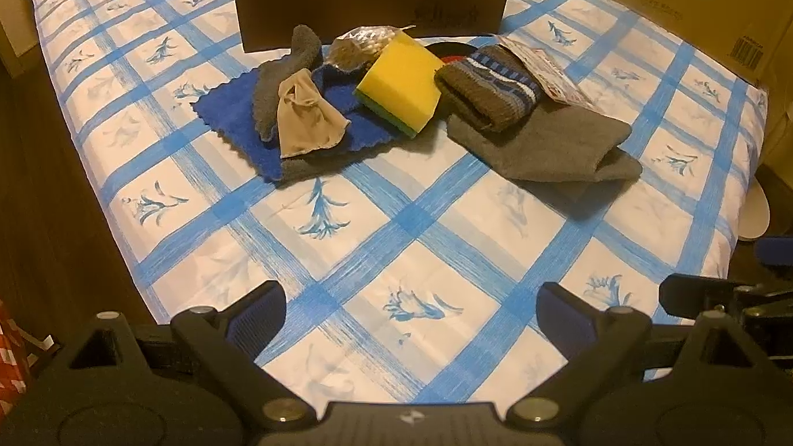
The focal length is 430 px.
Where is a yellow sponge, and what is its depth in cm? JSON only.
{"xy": [400, 90], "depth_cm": 37.5}
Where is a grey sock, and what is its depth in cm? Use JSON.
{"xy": [304, 46], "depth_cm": 45.1}
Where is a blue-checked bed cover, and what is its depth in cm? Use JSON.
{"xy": [410, 262], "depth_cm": 34.1}
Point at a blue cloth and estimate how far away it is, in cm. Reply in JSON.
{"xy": [224, 108], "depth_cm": 42.4}
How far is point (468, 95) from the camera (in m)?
0.395
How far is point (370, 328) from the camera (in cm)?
30.2
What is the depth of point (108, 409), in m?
0.049
